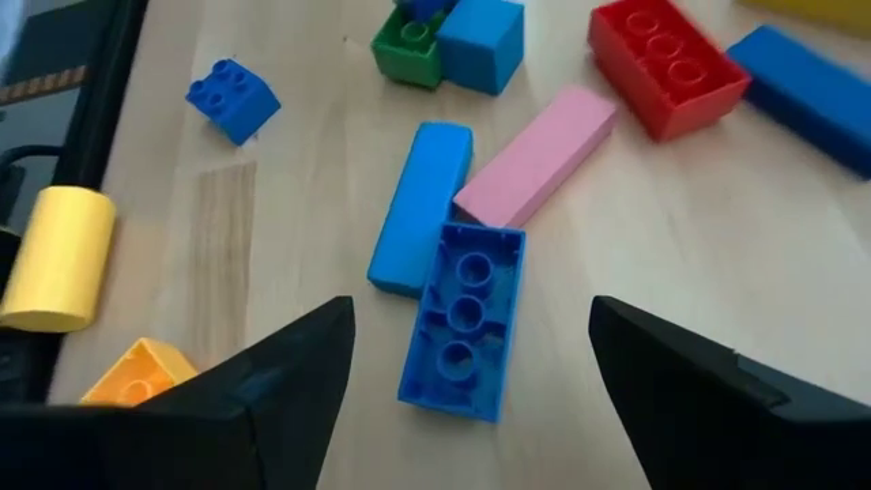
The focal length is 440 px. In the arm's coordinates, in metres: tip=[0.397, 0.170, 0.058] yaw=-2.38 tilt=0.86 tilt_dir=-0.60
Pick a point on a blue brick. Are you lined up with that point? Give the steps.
Blue brick: pixel (452, 383)
Where the gripper would land, going straight down: (494, 356)
Offset right in the picture ≈ -0.014 m
Offset up in the picture ≈ -0.009 m
Picture right, in the arm's axes = (cos(yaw), sin(yaw)) = (cos(-2.38), sin(-2.38)) = (-0.724, -0.690)
Picture up, in the arm's axes = (-sin(yaw), cos(yaw)) = (0.690, -0.724)
Move = offset right * picture right + offset up * picture up = -0.014 * (-0.724, -0.690) + (-0.009) * (0.690, -0.724) = (0.004, 0.016) m
New position = tip + move = (0.397, 0.170) + (0.004, 0.016) = (0.401, 0.186) m
Length of the move = sqrt(0.004^2 + 0.016^2) = 0.016 m
Lined up (within 0.02 m)? 0.016 < 0.02, so yes
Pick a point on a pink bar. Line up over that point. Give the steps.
Pink bar: pixel (512, 185)
Where the gripper would land, going straight down: (494, 356)
Offset right in the picture ≈ 0.010 m
Offset up in the picture ≈ 0.066 m
Picture right, in the arm's axes = (cos(yaw), sin(yaw)) = (cos(-2.38), sin(-2.38)) = (-0.724, -0.690)
Picture up, in the arm's axes = (-sin(yaw), cos(yaw)) = (0.690, -0.724)
Move = offset right * picture right + offset up * picture up = 0.010 * (-0.724, -0.690) + 0.066 * (0.690, -0.724) = (0.038, -0.055) m
New position = tip + move = (0.397, 0.170) + (0.038, -0.055) = (0.435, 0.115) m
Length of the move = sqrt(0.038^2 + (-0.055)^2) = 0.067 m
Lined up before the move (within 0.02 m)? 0.067 >= 0.02, so no
